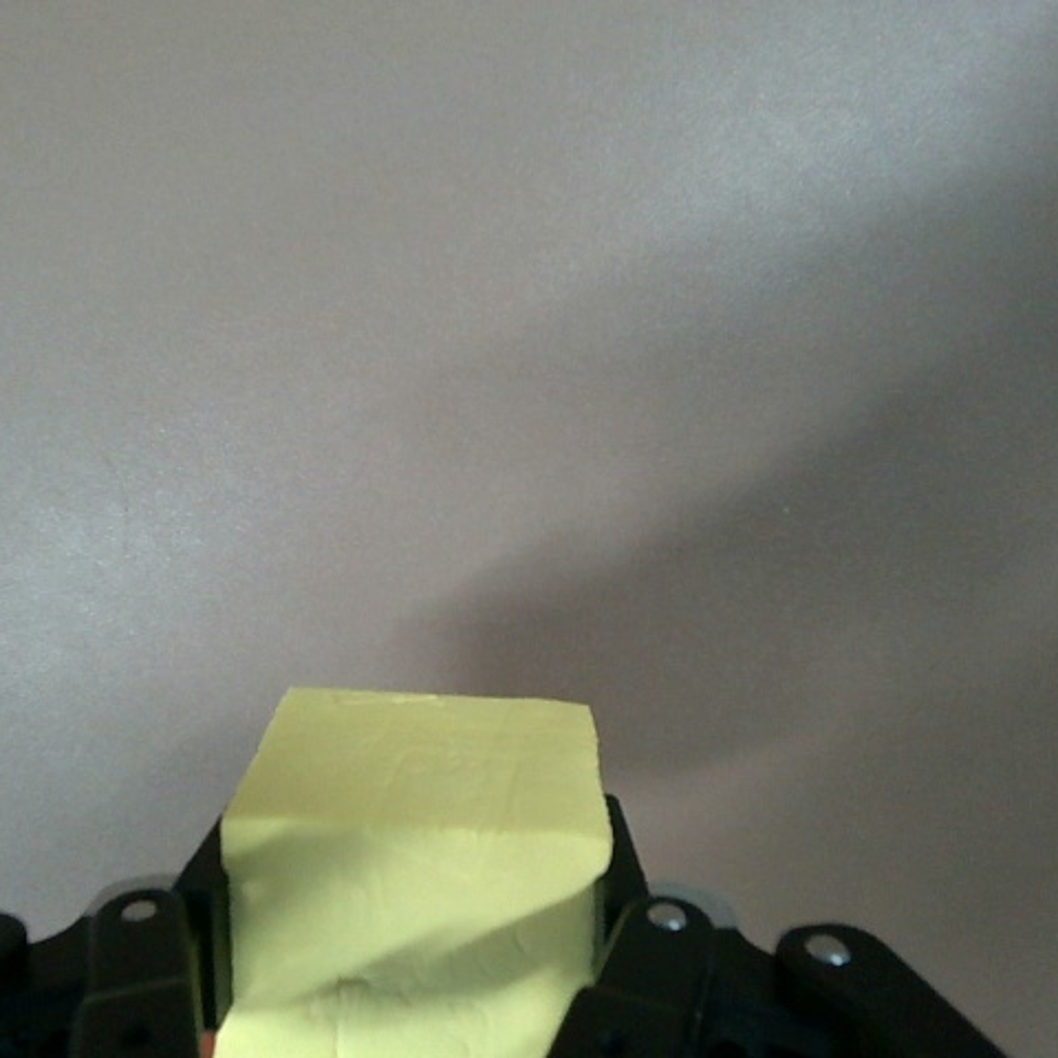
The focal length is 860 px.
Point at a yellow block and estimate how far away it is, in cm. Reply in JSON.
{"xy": [415, 838], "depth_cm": 12.4}
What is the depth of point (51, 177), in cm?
23.5
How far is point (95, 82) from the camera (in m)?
0.233
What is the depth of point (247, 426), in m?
0.245
